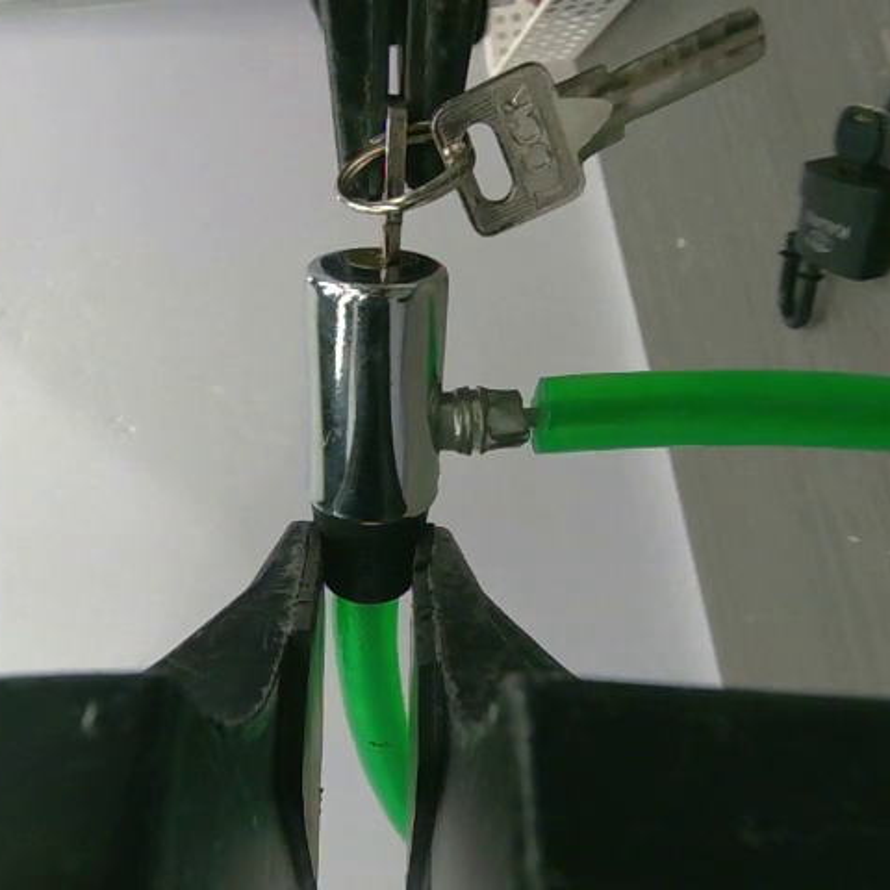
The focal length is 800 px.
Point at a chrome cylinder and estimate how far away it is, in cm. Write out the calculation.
Position in the image: (375, 306)
Endpoints: (378, 251), (378, 523)
Size in the image = 523 - 251 = 272 px
Actual size: about 4.2 cm
Distance = focal length * actual size / size in the image = 800 * 4.2 / 272 = 12.4 cm
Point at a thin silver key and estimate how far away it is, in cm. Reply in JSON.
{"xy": [555, 121], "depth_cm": 10.8}
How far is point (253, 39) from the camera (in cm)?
78.3
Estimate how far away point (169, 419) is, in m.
0.700
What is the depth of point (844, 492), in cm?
45.9
